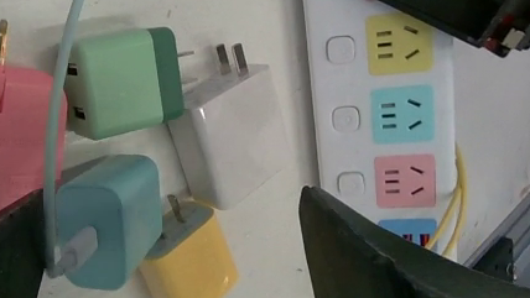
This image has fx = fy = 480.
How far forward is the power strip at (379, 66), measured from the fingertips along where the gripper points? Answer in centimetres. 12.2
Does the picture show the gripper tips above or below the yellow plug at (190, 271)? above
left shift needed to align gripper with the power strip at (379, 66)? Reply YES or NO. NO
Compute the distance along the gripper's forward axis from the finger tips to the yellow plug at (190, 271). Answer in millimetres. 14
